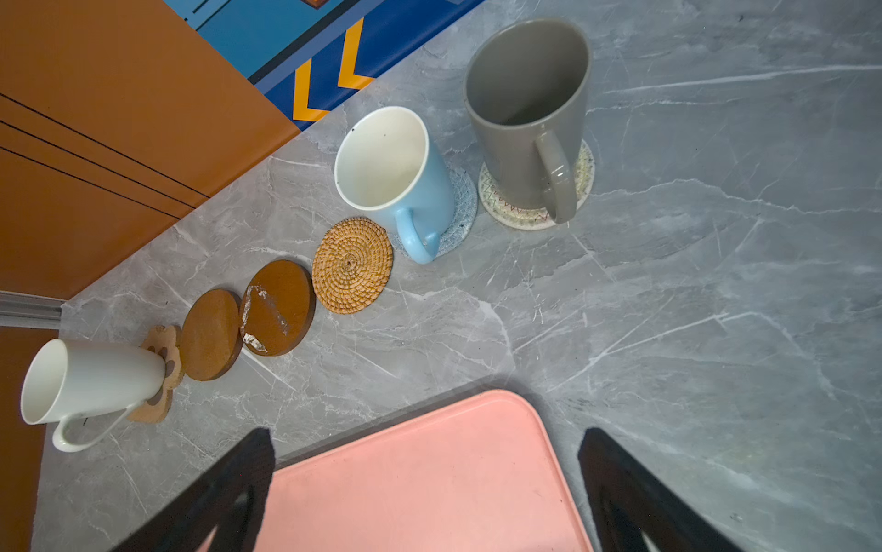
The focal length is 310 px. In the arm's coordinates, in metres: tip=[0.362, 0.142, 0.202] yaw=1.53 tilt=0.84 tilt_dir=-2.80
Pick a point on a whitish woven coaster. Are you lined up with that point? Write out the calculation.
Whitish woven coaster: at (525, 219)
Where the gripper would land, going straight down: (511, 396)
Offset right in the picture ~ 0.023 m
Offset up in the picture ~ 0.145 m
Picture right, in the arm's axes = (cos(yaw), sin(yaw)) = (cos(1.53), sin(1.53)) = (0.041, 0.999)
Picture up, in the arm's axes = (-sin(yaw), cos(yaw)) = (-0.999, 0.041)
Move = offset right * picture right + offset up * picture up = 0.023 * (0.041, 0.999) + 0.145 * (-0.999, 0.041) = (-0.144, 0.029) m
New position = tip + move = (0.362, 0.142) + (-0.144, 0.029) = (0.218, 0.171) m
Length of the move = sqrt((-0.144)**2 + 0.029**2) = 0.147 m
Lined up (within 0.02 m)? 0.147 >= 0.02, so no
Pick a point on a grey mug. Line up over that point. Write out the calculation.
Grey mug: at (528, 70)
Where the gripper would land, going straight down: (511, 396)
Offset right in the picture ~ 0.041 m
Offset up in the picture ~ 0.217 m
Picture right, in the arm's axes = (cos(yaw), sin(yaw)) = (cos(1.53), sin(1.53)) = (0.041, 0.999)
Picture up, in the arm's axes = (-sin(yaw), cos(yaw)) = (-0.999, 0.041)
Move = offset right * picture right + offset up * picture up = 0.041 * (0.041, 0.999) + 0.217 * (-0.999, 0.041) = (-0.215, 0.050) m
New position = tip + move = (0.362, 0.142) + (-0.215, 0.050) = (0.147, 0.192) m
Length of the move = sqrt((-0.215)**2 + 0.050**2) = 0.221 m
Lined up already (within 0.02 m)? 0.221 >= 0.02, so no
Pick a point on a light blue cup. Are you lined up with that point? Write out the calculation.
Light blue cup: at (390, 169)
Where the gripper would land, going straight down: (511, 396)
Offset right in the picture ~ -0.087 m
Offset up in the picture ~ 0.186 m
Picture right, in the arm's axes = (cos(yaw), sin(yaw)) = (cos(1.53), sin(1.53)) = (0.041, 0.999)
Picture up, in the arm's axes = (-sin(yaw), cos(yaw)) = (-0.999, 0.041)
Move = offset right * picture right + offset up * picture up = -0.087 * (0.041, 0.999) + 0.186 * (-0.999, 0.041) = (-0.189, -0.079) m
New position = tip + move = (0.362, 0.142) + (-0.189, -0.079) = (0.173, 0.063) m
Length of the move = sqrt((-0.189)**2 + (-0.079)**2) = 0.205 m
Lined up (within 0.02 m)? 0.205 >= 0.02, so no
